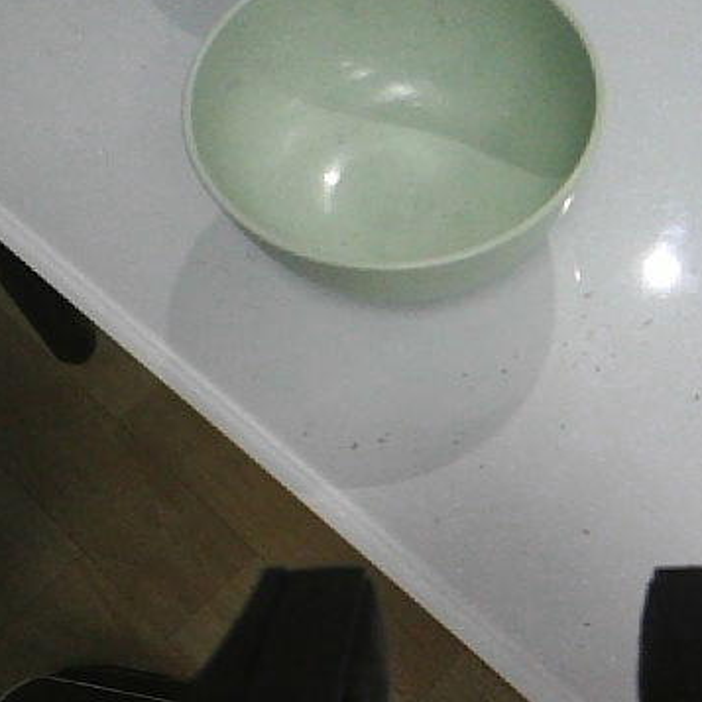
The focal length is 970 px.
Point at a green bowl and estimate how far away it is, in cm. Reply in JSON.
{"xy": [394, 113], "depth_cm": 36.8}
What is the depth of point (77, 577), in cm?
109.6
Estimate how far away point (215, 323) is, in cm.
34.5
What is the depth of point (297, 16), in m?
0.337
